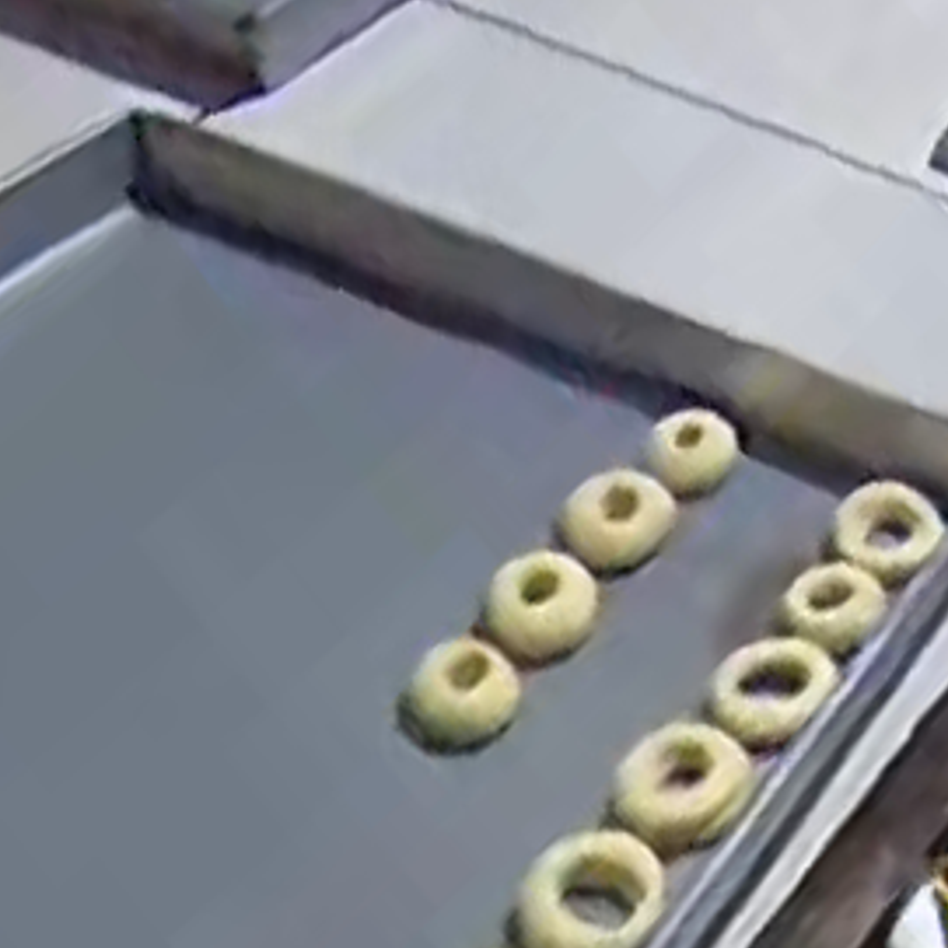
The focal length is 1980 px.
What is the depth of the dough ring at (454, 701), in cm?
71.6
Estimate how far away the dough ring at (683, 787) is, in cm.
68.1
